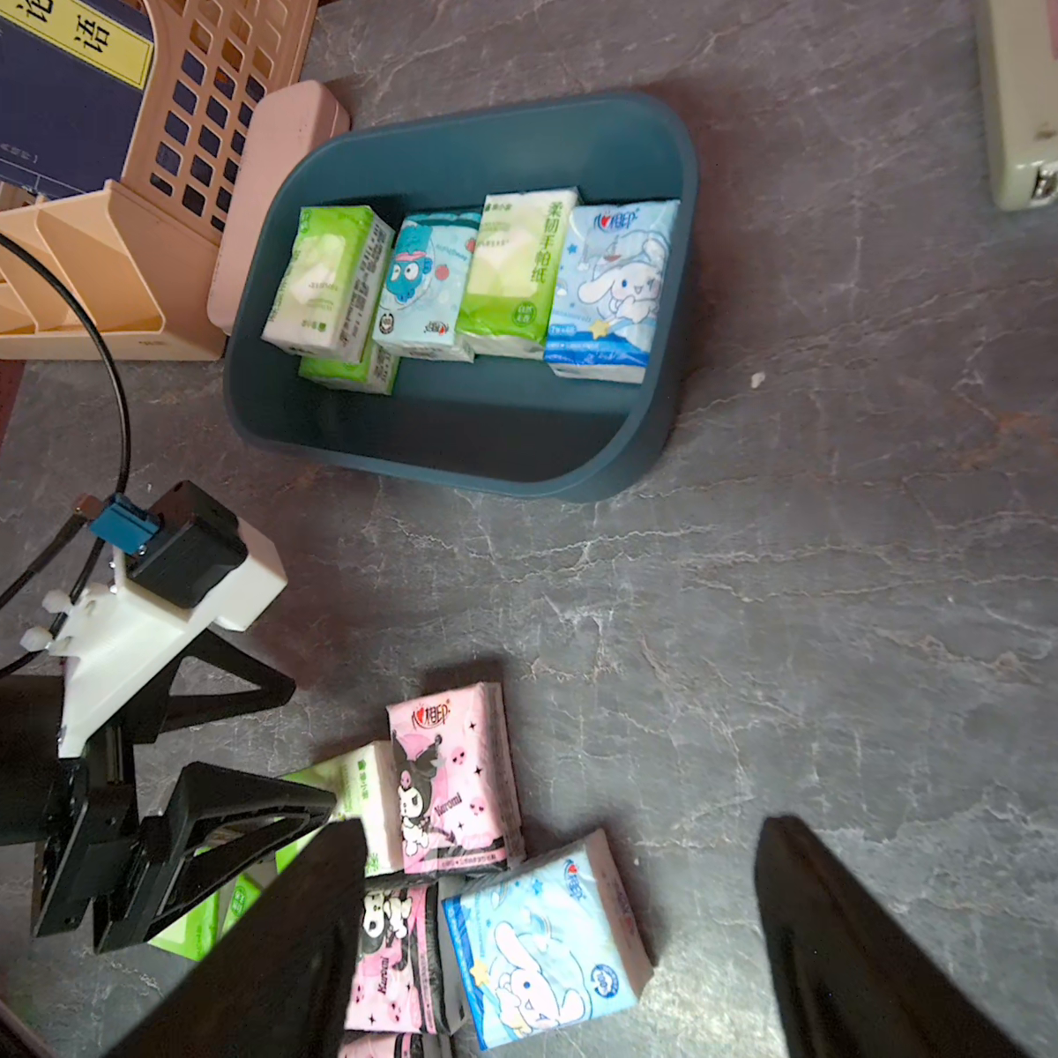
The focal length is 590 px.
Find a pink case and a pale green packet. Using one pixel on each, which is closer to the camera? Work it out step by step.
Pink case: at (301, 115), depth ≈ 39.4 cm
Pale green packet: at (502, 317), depth ≈ 29.0 cm
Comparison: 29.0 < 39.4
Answer: pale green packet
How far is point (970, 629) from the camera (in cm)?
21.7
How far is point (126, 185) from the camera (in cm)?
35.9
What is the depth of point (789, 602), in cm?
24.4
